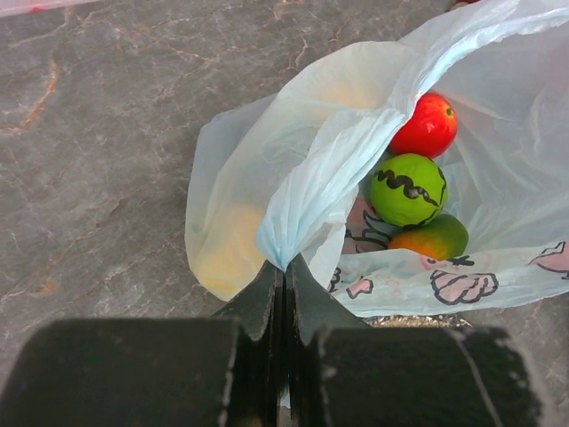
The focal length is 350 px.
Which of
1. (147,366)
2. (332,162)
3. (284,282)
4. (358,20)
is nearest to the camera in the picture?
(147,366)

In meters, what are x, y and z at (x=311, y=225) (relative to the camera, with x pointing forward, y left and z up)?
(0.135, -0.009, -0.004)

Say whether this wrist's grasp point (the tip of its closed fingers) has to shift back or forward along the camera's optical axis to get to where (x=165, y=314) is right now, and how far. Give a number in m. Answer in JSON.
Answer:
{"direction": "forward", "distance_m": 0.188}

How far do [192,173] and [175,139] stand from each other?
42 millimetres

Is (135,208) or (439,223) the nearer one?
(135,208)

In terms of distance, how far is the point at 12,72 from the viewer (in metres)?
0.335

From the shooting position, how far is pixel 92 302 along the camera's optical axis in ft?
1.053

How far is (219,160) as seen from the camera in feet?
1.218

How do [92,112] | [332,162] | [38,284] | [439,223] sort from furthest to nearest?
[439,223] → [92,112] → [38,284] → [332,162]

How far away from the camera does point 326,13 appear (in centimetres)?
45.5

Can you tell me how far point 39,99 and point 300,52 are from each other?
290 mm

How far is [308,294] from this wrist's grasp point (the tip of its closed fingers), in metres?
0.052

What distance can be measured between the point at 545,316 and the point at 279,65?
487mm

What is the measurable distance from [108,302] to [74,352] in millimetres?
336

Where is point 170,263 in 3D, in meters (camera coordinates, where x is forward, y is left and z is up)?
(0.346, 0.119, -0.049)

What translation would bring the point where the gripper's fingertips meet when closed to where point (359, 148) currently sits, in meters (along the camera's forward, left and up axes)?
(0.002, -0.032, 0.047)

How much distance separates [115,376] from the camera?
0.031 m

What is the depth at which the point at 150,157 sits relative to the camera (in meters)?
0.359

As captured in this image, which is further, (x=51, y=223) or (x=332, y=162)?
(x=51, y=223)

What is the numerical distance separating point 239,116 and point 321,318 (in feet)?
1.113

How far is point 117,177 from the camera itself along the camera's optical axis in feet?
1.136

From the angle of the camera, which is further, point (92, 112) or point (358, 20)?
point (358, 20)

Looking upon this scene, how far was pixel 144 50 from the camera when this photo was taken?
0.376m

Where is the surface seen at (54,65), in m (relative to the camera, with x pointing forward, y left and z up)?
(0.347, 0.237, 0.151)

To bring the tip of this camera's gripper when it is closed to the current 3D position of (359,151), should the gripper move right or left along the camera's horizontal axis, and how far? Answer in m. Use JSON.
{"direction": "right", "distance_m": 0.032}

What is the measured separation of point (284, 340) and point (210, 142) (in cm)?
31.4

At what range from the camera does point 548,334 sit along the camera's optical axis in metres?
0.468
